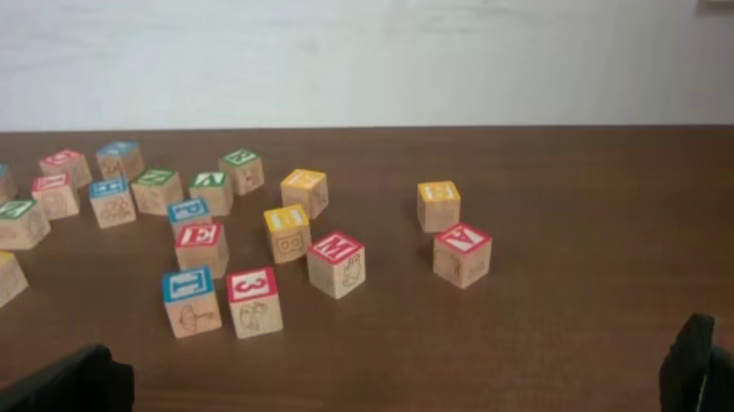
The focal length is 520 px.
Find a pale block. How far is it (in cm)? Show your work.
Position in the image: (191, 299)
Opposite edges: (184, 272), (198, 333)
Size in pixels = √((198 - 184)² + (333 - 272)²) = 63 px
Physical size ≈ 4.0 cm
Distance = focal length · physical size / size in pixels = 520 · 4.0 / 63 = 33.0 cm
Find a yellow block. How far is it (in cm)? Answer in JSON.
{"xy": [287, 219], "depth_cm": 39.9}
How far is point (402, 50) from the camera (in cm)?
58.3
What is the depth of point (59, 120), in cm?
63.8
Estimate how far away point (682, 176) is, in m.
0.50
